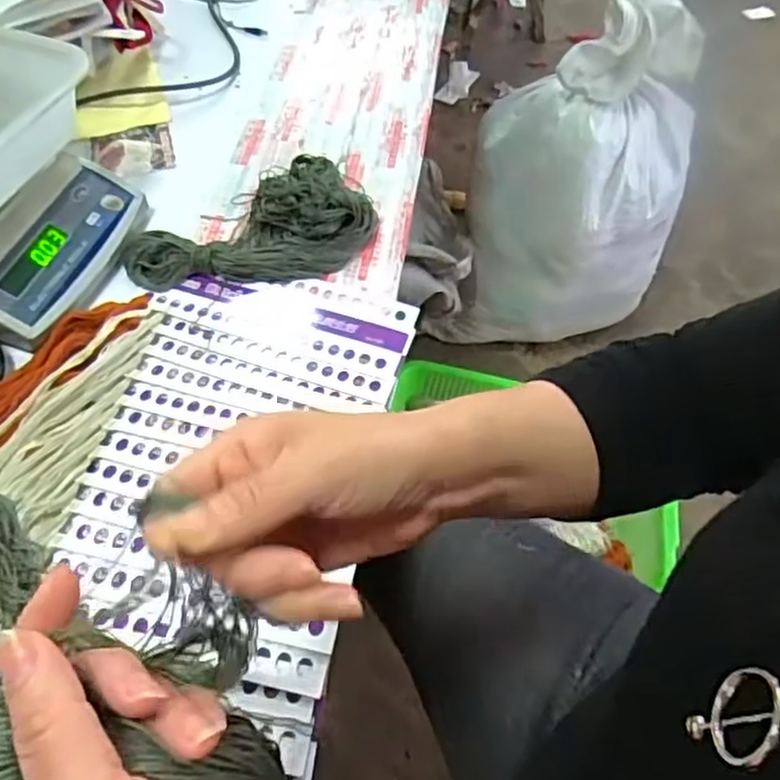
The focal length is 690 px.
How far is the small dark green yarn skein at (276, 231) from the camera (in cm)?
63.0
